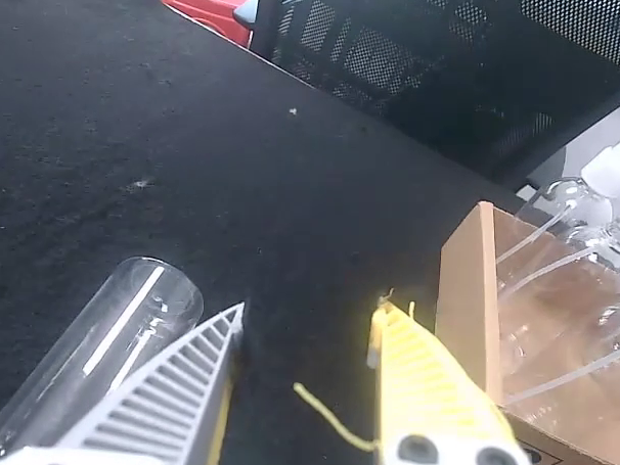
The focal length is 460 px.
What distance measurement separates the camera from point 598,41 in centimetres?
49.8

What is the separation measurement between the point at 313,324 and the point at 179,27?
1.059ft

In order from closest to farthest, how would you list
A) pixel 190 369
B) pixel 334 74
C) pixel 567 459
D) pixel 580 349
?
pixel 190 369 < pixel 567 459 < pixel 580 349 < pixel 334 74

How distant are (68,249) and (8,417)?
0.286ft

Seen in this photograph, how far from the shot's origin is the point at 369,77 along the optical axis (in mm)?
613

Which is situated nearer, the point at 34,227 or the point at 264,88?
the point at 34,227

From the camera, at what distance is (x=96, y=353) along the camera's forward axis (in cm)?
16.9

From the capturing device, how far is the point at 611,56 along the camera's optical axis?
1.652 feet

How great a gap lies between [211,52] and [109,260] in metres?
0.254

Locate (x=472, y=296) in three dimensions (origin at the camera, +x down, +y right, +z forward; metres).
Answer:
(0.035, 0.088, 0.255)

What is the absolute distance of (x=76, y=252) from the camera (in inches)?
9.35

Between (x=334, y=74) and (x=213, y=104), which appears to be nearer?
(x=213, y=104)

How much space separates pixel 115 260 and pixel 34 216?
0.161ft

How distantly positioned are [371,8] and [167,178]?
380 mm

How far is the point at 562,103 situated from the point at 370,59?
9.23 inches

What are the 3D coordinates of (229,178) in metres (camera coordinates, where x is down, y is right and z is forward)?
(-0.037, -0.055, 0.318)

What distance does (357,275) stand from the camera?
0.298 metres

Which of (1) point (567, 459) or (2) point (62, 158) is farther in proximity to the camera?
(2) point (62, 158)

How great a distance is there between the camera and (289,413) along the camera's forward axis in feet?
0.719

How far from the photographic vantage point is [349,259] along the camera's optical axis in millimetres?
306

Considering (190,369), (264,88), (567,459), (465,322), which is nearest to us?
(190,369)

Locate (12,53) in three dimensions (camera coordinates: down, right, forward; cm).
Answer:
(-12.8, -21.2, 32.6)

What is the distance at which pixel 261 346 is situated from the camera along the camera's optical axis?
0.781 feet
